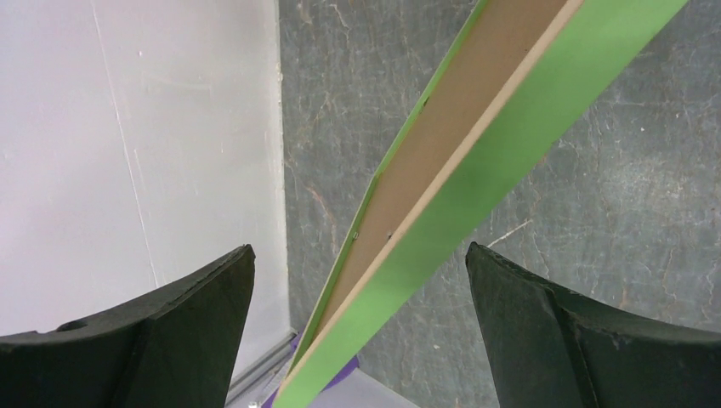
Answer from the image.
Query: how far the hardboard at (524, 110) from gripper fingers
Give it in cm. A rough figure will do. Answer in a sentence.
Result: The gap from the gripper tips to the hardboard at (524, 110) is around 8 cm.
